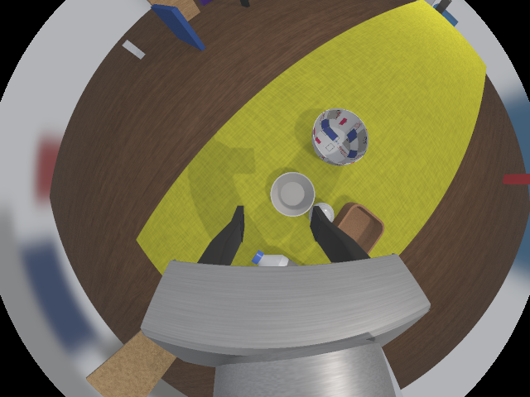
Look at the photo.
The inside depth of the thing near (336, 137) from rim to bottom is 2.8 inches.
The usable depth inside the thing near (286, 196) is 1.4 inches.
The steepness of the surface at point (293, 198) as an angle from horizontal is 0 deg.
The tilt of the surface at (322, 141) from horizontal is 0 deg.
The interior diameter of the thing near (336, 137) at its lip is 4.1 inches.
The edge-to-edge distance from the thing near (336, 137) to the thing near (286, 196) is 1.8 inches.
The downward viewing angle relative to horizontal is 81 deg.
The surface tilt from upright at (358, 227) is 90 deg.
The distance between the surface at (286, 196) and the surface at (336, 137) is 6.7 inches.
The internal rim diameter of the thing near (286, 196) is 3.2 inches.
